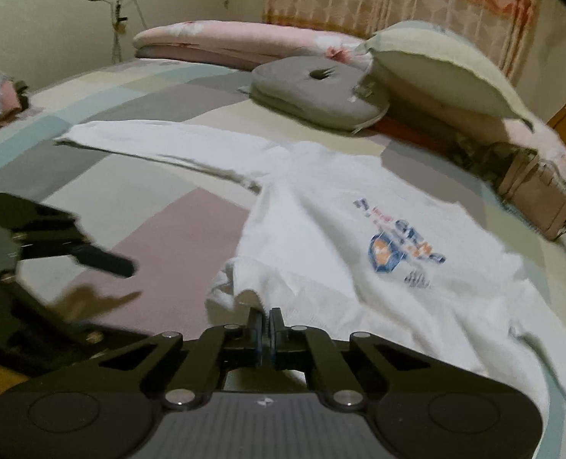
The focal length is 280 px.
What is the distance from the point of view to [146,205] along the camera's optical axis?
315 mm

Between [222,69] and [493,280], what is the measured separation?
3.255 feet

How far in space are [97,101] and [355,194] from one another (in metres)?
0.677

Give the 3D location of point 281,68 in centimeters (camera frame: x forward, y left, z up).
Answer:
(61.6, -0.3, 39.4)

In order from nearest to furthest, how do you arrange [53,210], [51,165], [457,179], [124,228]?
[53,210] → [124,228] → [51,165] → [457,179]

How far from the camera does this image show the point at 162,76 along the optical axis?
760 mm

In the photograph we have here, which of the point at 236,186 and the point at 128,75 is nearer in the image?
the point at 236,186

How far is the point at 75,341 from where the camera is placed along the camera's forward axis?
11.0cm

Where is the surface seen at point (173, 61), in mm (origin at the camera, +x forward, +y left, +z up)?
(960, 434, 701)

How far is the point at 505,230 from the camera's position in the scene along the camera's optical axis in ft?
1.407

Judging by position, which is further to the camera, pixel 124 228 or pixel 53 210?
pixel 124 228

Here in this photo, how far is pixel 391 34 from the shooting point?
49.0 cm

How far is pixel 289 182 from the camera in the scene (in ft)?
1.248

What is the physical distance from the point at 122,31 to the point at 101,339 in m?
2.090

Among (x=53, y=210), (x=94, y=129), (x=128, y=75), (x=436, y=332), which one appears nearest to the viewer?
(x=53, y=210)

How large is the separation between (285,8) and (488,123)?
2301 mm

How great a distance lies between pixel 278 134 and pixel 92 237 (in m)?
0.366

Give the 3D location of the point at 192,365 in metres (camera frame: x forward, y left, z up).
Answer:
(0.066, 0.023, -0.035)

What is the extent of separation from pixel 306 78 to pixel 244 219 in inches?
17.61

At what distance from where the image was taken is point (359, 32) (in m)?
1.897

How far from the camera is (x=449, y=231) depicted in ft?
1.214

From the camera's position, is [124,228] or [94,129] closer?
[124,228]

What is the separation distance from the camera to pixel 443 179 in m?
0.508
